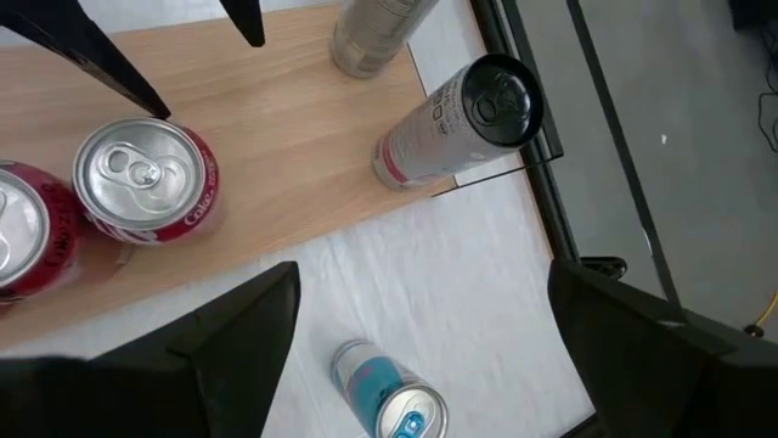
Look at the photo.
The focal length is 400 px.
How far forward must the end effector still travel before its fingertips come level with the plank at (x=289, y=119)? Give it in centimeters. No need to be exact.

Roughly 24 centimeters.

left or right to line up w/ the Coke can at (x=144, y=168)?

Should be left.

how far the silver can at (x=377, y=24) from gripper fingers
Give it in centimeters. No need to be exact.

About 23 centimeters from the silver can at (x=377, y=24).

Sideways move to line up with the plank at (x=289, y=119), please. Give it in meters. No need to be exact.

0.09 meters to the left or so.

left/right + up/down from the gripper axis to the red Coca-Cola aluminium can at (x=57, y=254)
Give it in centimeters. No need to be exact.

Move the gripper 16 centimeters to the left and 2 centimeters down.

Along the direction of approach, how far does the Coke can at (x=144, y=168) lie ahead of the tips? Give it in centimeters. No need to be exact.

Around 9 centimeters forward.

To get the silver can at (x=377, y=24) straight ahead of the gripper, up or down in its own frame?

In the gripper's frame, the vertical direction toward the silver can at (x=377, y=24) is up.

